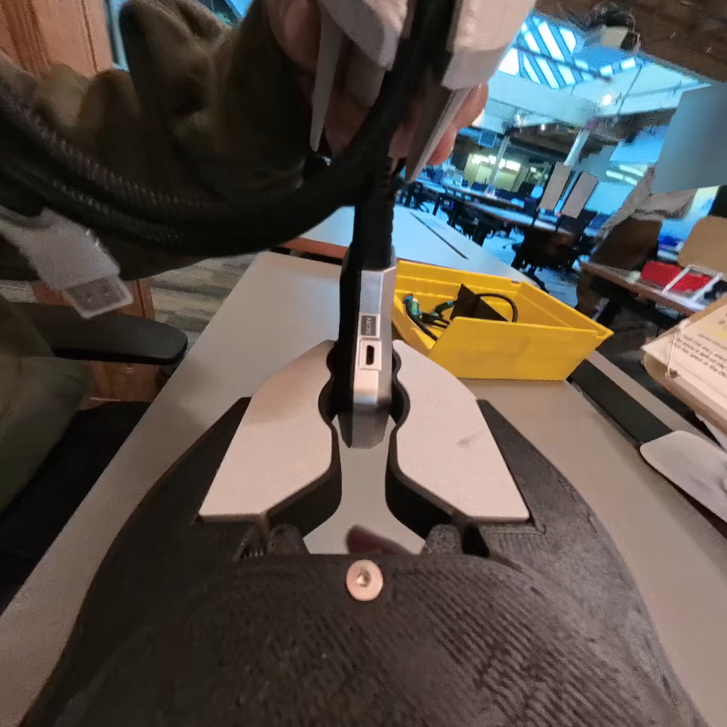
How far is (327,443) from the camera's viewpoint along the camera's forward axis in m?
0.079

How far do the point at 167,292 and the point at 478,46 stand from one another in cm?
226.0

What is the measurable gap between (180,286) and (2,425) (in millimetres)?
2119

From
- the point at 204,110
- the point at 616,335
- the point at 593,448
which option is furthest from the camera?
the point at 616,335

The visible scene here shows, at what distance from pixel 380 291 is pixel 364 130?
0.044 meters

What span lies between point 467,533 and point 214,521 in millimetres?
51

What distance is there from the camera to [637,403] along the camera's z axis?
1.703 ft

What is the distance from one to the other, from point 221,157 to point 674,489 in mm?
552

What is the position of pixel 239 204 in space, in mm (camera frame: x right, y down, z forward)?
(-30, -39, 77)

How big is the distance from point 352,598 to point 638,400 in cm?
66.8

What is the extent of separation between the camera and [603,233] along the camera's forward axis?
261.0 cm

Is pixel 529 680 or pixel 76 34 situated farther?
pixel 76 34

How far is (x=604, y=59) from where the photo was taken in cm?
392.5

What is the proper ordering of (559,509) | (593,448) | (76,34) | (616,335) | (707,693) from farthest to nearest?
1. (616,335)
2. (76,34)
3. (593,448)
4. (707,693)
5. (559,509)

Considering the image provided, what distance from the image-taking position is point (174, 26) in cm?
16.8

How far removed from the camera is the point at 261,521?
63 mm

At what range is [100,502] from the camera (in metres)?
0.218

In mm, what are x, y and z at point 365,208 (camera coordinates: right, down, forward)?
(1, -47, 95)

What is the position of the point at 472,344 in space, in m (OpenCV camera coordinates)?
(0.145, -0.026, 0.413)

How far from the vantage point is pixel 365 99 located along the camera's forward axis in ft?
0.424

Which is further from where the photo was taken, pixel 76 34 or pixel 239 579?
pixel 76 34

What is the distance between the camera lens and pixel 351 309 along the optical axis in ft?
0.350

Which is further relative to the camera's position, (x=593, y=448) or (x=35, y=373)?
(x=593, y=448)
